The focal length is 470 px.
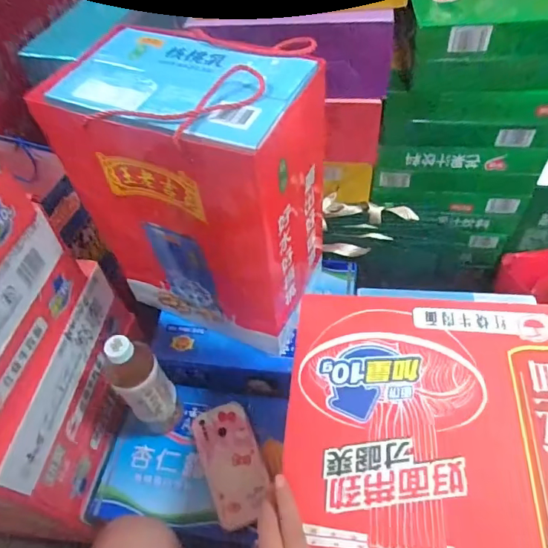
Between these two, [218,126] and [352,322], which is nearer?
[218,126]

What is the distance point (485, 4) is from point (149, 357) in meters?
0.620

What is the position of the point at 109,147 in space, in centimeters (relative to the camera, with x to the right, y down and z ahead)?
(-17.6, -13.5, 49.7)

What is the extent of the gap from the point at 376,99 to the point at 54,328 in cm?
53.2

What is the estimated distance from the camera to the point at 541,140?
0.690 metres

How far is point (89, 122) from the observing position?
470 millimetres

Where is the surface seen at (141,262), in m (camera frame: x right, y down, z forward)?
(-0.194, -0.017, 0.680)

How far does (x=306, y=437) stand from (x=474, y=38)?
0.525m

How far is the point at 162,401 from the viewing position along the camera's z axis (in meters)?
0.633

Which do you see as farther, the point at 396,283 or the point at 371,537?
the point at 396,283

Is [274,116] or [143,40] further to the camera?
[143,40]

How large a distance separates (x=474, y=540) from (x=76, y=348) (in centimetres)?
50.1

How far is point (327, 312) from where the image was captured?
53.6 centimetres

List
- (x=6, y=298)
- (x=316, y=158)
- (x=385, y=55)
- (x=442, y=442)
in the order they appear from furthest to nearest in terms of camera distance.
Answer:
1. (x=385, y=55)
2. (x=316, y=158)
3. (x=6, y=298)
4. (x=442, y=442)

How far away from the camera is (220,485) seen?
2.095ft

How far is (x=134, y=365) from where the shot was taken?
579 millimetres

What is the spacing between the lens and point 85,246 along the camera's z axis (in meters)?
0.812

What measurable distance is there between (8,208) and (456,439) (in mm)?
497

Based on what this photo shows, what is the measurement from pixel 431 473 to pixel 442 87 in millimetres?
501

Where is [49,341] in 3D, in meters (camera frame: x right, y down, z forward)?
(-0.273, 0.082, 0.565)

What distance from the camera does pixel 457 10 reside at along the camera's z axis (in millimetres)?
594

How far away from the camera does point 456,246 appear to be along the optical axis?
0.864 metres

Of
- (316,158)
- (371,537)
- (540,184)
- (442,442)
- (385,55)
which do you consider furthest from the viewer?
(540,184)
